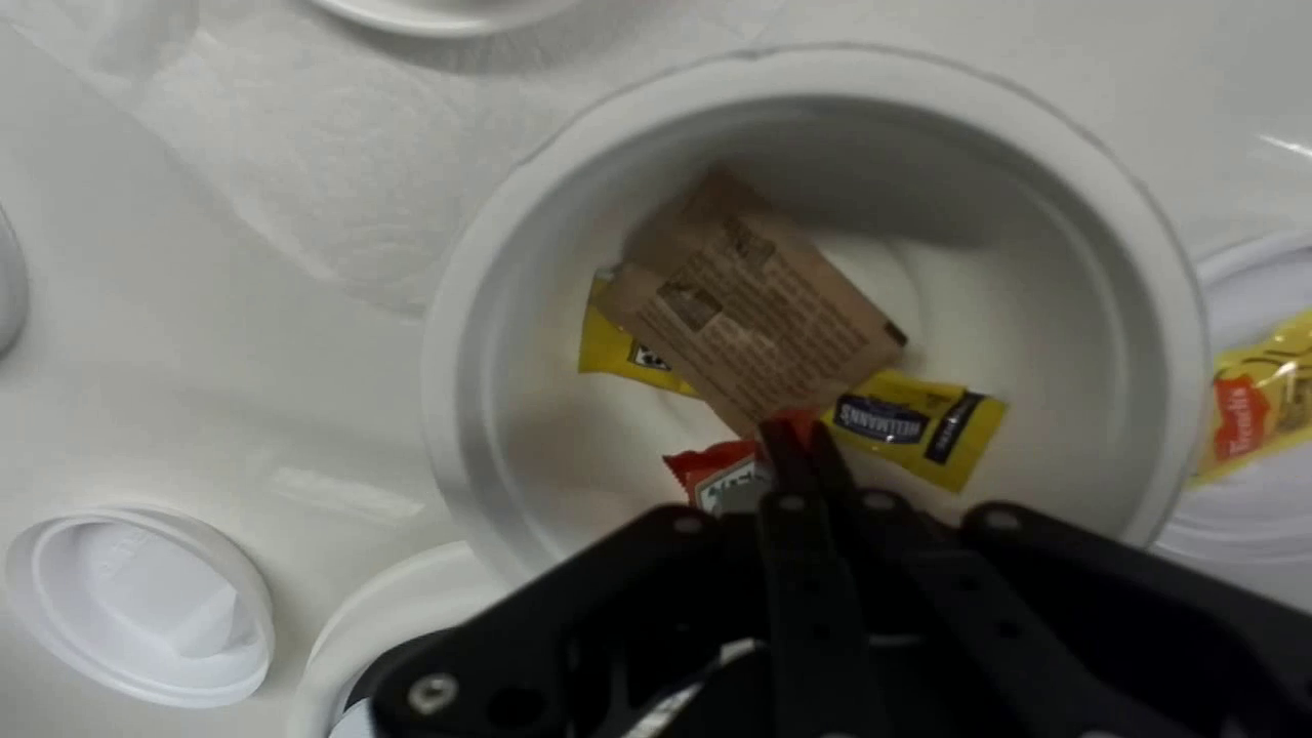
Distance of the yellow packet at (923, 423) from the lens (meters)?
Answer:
Approx. 0.192 m.
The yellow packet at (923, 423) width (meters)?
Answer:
Approx. 0.023 m.
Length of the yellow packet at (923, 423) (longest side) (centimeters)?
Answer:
Approx. 3.7 cm.
